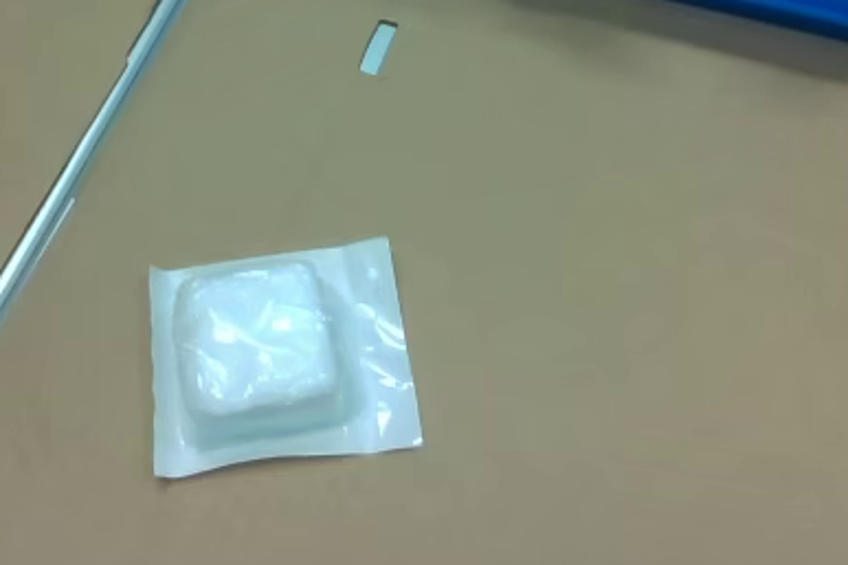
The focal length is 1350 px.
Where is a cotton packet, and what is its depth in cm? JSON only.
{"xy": [282, 361], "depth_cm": 42.6}
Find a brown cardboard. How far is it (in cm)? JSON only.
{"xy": [726, 300], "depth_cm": 47.0}
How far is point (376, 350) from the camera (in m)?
0.455
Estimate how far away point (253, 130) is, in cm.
50.9
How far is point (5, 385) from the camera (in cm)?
44.9
